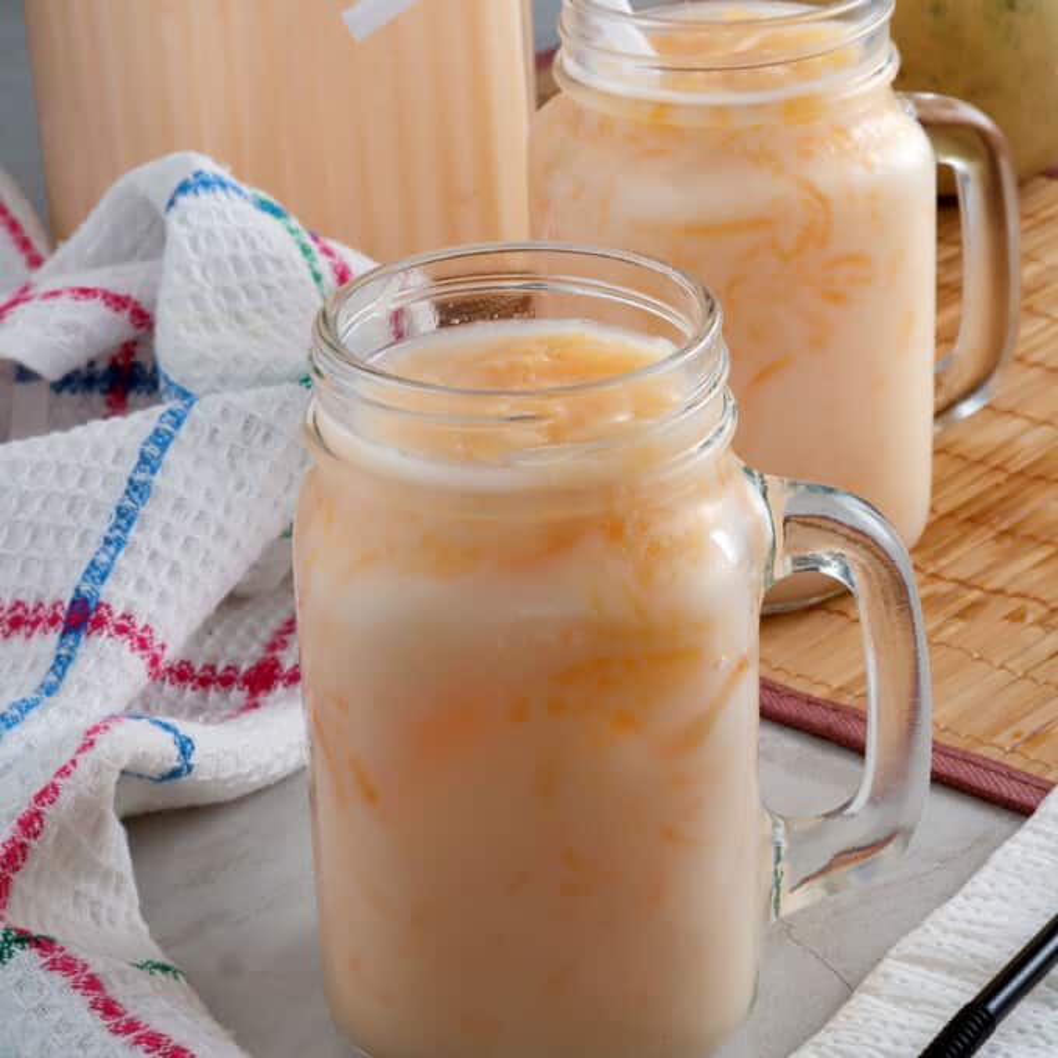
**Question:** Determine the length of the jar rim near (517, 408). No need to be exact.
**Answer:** 71 mm.

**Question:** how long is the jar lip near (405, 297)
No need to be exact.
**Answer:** 68 mm.

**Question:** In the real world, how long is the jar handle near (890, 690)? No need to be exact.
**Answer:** 68 mm.

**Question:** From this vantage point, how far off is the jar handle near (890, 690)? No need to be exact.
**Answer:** 559 mm.

